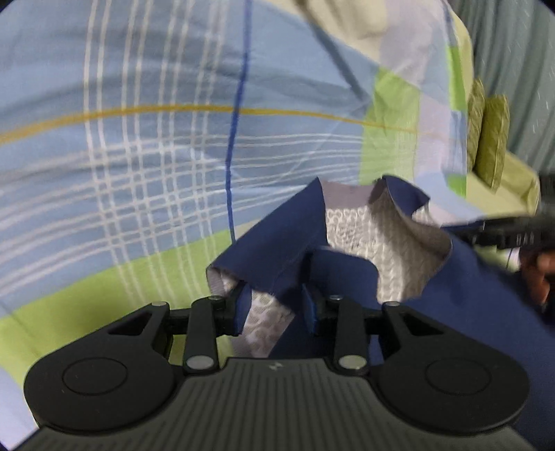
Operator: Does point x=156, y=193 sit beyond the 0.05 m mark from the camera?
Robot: yes
